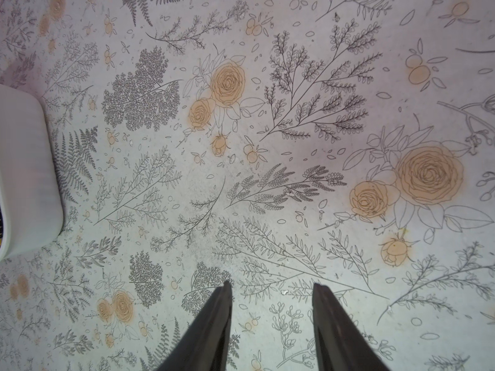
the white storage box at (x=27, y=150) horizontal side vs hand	left
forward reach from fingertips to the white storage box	21 centimetres
